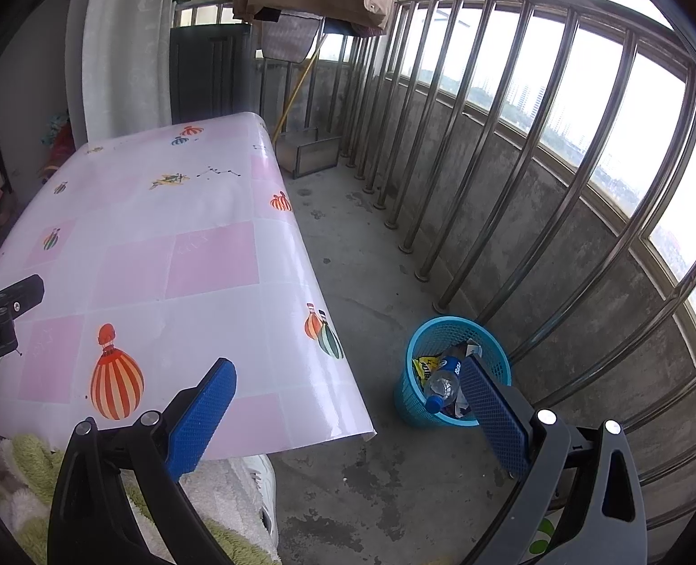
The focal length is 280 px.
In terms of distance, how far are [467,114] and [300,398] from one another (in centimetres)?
95.1

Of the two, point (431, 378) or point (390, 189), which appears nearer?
point (431, 378)

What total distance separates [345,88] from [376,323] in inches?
59.99

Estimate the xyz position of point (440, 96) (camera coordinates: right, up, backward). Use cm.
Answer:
(33.9, 67.7, -80.4)

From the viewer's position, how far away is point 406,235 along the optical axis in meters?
1.084

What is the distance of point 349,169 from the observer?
152.5cm

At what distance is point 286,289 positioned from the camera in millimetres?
241

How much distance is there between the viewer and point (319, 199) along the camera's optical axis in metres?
1.253

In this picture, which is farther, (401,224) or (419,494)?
(401,224)

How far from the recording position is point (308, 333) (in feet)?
0.719

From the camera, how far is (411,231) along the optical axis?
3.563 ft

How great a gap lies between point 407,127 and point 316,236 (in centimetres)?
61.3

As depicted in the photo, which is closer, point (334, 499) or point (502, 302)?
point (334, 499)

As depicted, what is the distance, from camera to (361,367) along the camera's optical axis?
0.722 meters

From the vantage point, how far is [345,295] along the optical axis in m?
0.892

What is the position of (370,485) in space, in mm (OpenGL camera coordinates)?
(51, -452, -499)

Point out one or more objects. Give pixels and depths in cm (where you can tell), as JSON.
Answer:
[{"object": "clear plastic bottle", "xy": [441, 384]}, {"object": "blue mesh trash basket", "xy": [412, 400]}, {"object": "table", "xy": [213, 256]}, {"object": "yellow wrapper", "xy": [424, 366], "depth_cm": 62.8}, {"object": "fluffy green-and-white sleeve", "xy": [24, 472]}, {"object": "steel railing", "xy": [497, 213], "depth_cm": 66.5}]

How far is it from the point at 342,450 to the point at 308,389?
1.561 feet
